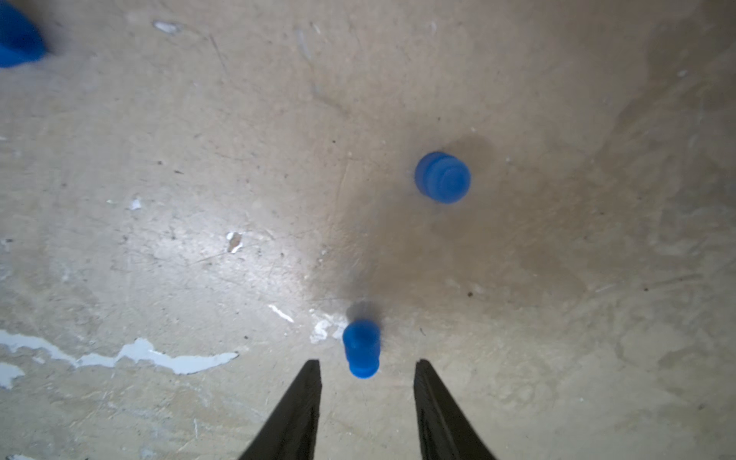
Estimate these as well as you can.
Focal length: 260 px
fingertips to the blue stopper near <361, 336> under 0.0075 m? (Y/N) Answer: N
